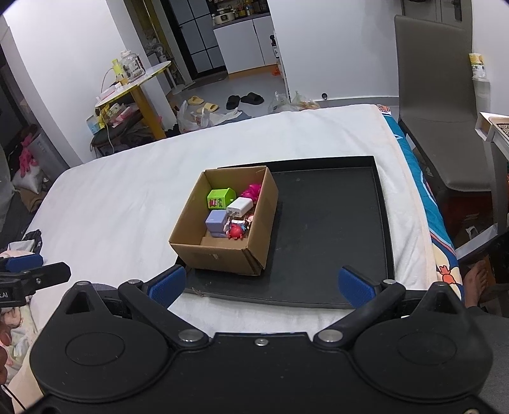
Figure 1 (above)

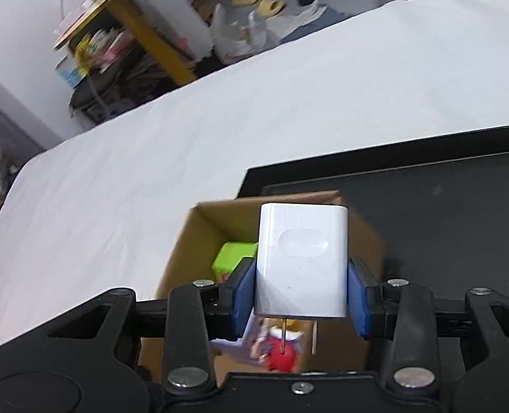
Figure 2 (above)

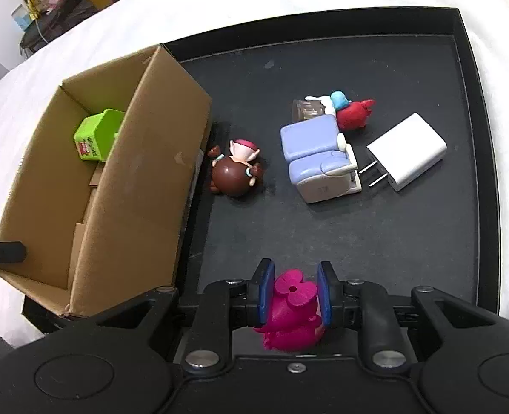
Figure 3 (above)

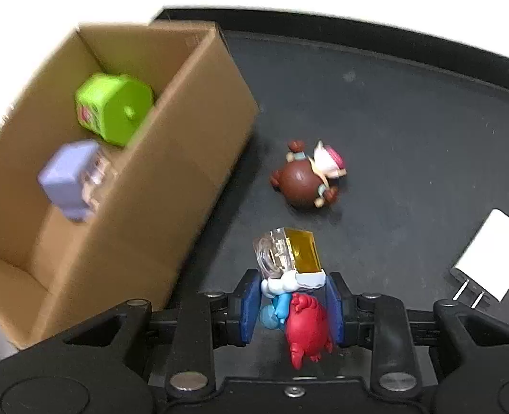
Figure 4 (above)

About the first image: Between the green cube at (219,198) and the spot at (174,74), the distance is 328.1 centimetres.
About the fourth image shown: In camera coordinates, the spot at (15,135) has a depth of 23.4 centimetres.
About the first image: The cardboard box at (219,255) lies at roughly 38.8 centimetres from the camera.
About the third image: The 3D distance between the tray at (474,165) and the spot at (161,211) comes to 23.9 centimetres.
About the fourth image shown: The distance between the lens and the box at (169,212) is 19.6 centimetres.
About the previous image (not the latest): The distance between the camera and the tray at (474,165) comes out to 19.3 centimetres.
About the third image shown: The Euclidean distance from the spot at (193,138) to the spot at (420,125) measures 18.1 centimetres.
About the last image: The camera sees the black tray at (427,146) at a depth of 23.8 centimetres.
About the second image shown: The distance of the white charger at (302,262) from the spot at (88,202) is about 77.2 centimetres.
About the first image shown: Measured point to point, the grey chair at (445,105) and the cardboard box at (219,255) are 99.7 centimetres apart.
